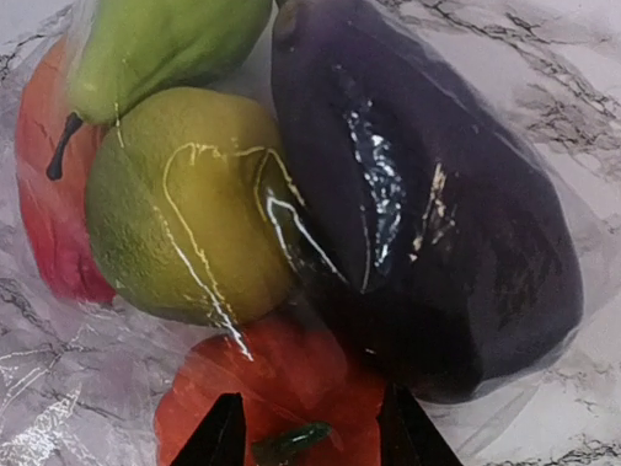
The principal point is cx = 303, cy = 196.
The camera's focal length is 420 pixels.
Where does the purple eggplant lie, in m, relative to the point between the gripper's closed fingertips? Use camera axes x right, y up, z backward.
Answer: (0.026, 0.045, 0.007)
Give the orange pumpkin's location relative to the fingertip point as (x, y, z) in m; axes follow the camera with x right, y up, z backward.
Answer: (-0.009, 0.002, -0.010)
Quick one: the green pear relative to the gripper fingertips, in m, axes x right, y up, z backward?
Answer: (-0.039, 0.104, -0.013)
